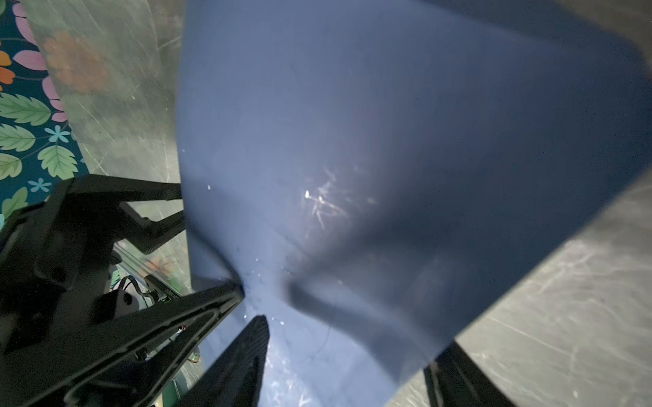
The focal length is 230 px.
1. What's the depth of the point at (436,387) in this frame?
About 7.2 cm.
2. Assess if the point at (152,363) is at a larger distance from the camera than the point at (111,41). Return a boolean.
False
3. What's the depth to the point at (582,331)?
About 11.6 cm.
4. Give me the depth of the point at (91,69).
About 30.3 cm.
